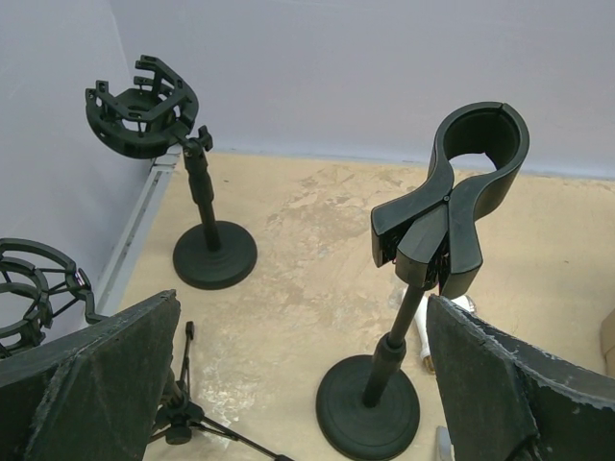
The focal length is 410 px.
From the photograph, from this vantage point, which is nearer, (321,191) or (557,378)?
(557,378)

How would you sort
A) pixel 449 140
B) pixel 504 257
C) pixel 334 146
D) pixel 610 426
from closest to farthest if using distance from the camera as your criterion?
pixel 610 426, pixel 449 140, pixel 504 257, pixel 334 146

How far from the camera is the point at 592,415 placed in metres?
0.056

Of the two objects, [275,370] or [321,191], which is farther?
[321,191]

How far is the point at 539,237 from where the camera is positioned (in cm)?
60.9

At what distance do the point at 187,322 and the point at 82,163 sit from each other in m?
0.250

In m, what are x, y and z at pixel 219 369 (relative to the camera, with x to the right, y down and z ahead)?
(-0.097, 0.154, 0.459)

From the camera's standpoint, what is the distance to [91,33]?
542mm

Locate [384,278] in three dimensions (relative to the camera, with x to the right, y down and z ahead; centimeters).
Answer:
(10.4, 6.4, 54.9)

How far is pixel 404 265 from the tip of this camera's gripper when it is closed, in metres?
0.060

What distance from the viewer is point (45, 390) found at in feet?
0.250

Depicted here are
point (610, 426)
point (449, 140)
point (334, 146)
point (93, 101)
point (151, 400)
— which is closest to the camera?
point (610, 426)

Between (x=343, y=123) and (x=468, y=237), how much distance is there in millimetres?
552

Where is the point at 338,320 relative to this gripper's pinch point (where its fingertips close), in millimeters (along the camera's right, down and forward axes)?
(40, 84, 356)

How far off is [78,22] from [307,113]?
33.4cm

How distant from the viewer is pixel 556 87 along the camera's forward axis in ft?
2.048

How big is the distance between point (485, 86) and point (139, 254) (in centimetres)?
56.8

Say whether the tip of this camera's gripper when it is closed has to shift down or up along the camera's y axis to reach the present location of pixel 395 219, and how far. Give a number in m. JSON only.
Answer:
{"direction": "up", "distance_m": 0.031}

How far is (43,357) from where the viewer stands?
0.088 metres

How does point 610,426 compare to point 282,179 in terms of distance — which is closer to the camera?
point 610,426

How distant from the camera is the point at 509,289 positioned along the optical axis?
54.3cm

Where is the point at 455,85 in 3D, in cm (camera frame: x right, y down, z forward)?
(23.1, -22.6, 63.4)

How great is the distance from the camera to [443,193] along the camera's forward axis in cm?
18.5

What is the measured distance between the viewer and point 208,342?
48.0 cm

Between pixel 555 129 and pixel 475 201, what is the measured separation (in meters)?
0.624

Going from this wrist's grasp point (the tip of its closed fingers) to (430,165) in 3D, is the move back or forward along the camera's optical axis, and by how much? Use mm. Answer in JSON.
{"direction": "forward", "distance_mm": 55}

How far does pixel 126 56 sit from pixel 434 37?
458 mm
